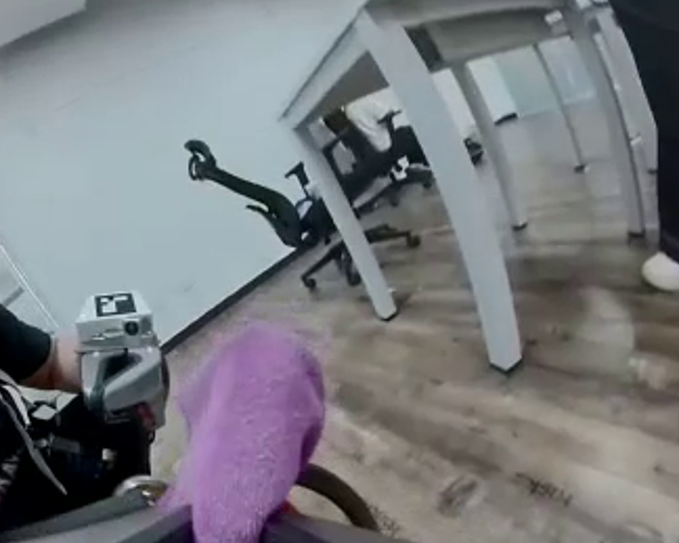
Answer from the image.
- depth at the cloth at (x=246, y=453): 0.08 meters
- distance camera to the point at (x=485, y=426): 0.56 meters
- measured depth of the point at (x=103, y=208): 1.91 meters
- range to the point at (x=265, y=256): 2.59 meters
